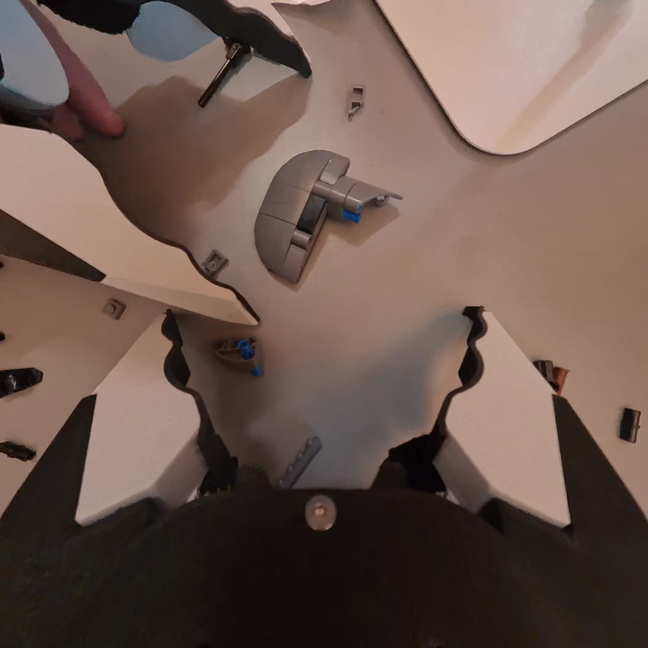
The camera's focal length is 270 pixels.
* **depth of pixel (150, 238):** 3.6 inches
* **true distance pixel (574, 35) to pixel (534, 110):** 1.7 inches
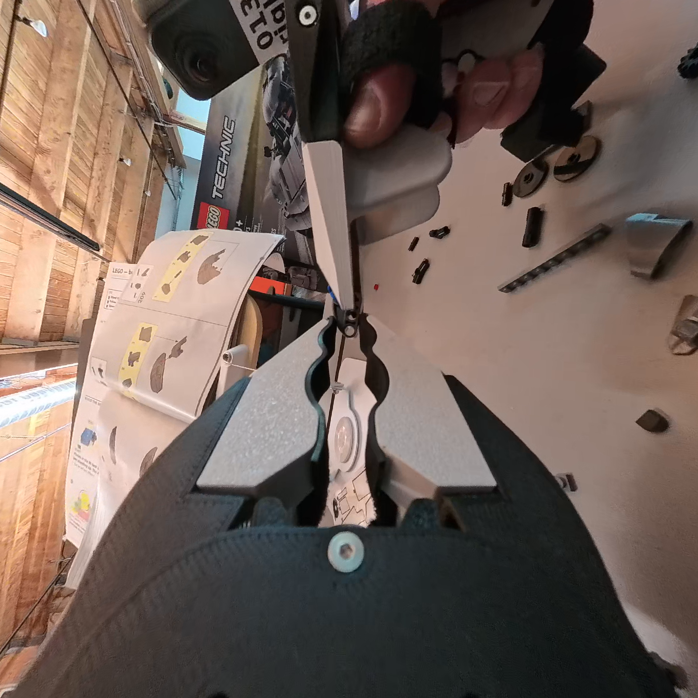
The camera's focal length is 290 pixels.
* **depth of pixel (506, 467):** 2.6 inches
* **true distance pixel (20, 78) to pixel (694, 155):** 216.4 inches
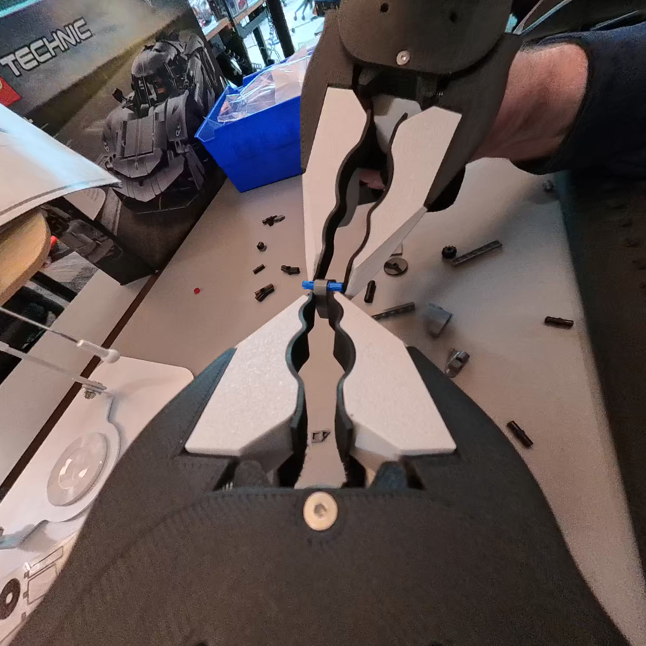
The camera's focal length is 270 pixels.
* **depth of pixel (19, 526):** 9.8 inches
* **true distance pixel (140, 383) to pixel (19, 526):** 6.0 inches
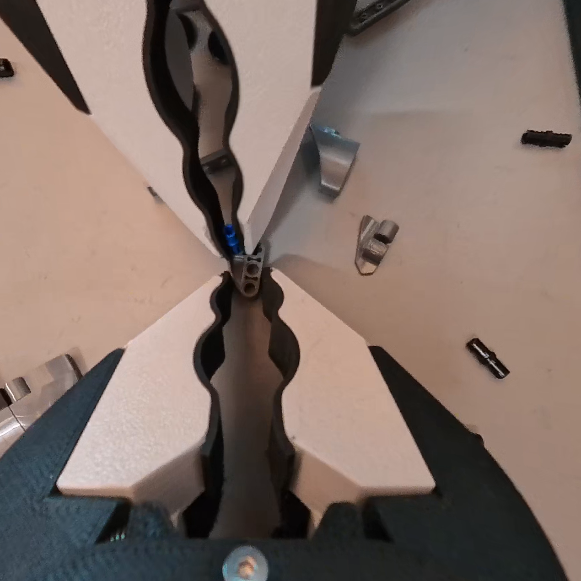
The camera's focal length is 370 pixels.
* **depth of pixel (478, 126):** 6.7 inches
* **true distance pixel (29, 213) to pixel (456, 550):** 7.7 inches
